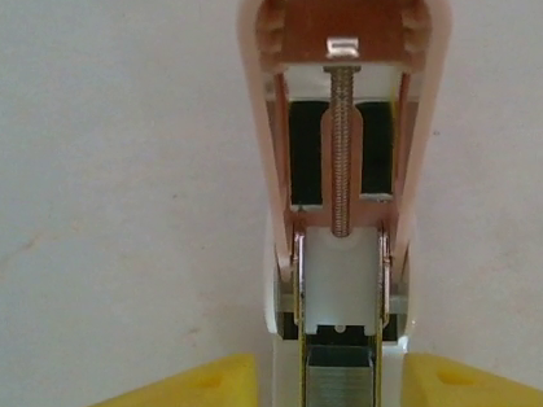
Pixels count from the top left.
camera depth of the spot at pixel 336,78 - 6.4 centimetres
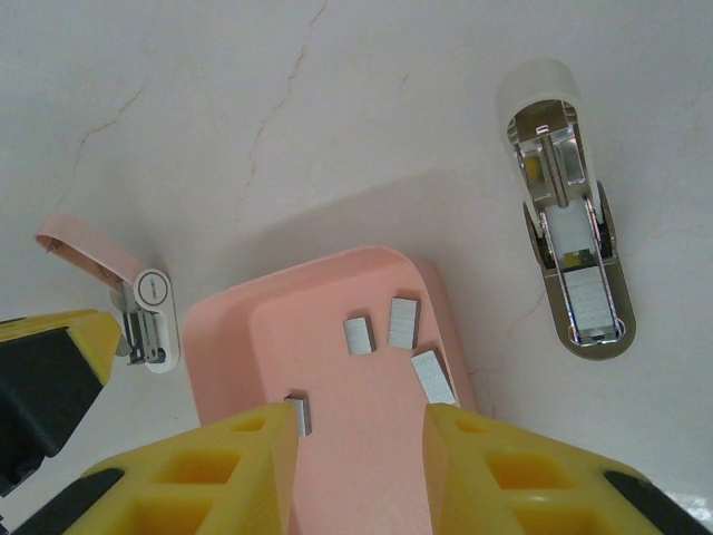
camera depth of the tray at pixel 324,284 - 22.5 centimetres
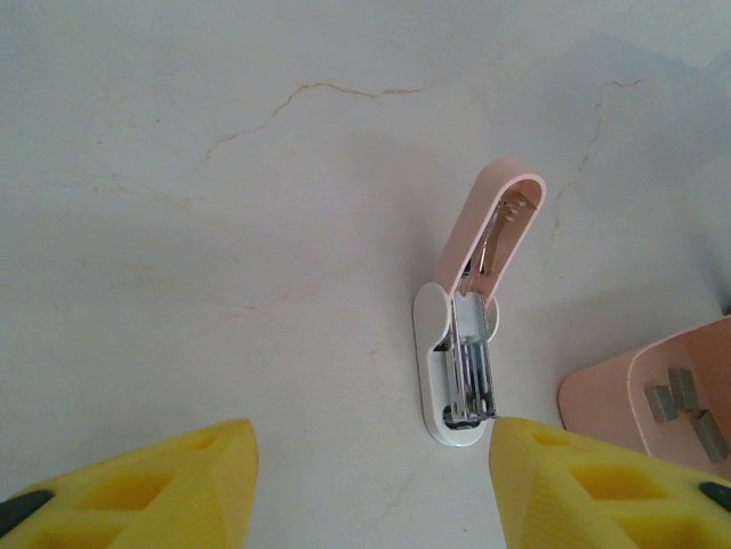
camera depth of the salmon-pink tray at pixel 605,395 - 18.7 centimetres
